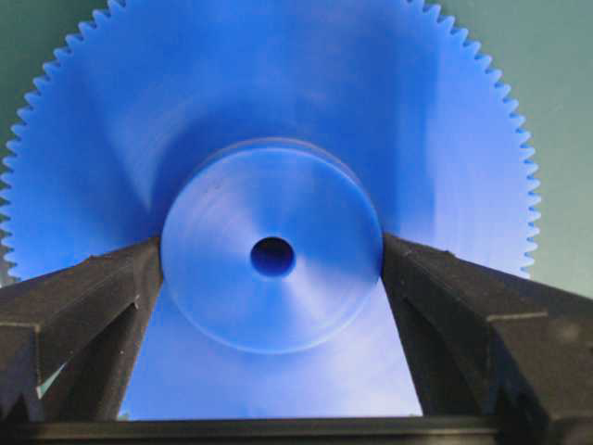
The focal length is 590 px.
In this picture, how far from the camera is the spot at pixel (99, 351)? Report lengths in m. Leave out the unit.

0.136

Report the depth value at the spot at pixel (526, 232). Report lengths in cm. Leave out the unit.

17.8

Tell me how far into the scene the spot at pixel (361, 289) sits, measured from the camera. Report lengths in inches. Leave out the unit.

6.6

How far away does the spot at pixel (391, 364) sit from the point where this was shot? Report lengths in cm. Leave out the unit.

18.7

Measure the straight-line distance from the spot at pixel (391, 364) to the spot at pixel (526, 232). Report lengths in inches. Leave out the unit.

2.3

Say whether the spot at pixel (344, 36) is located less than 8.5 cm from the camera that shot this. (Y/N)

N

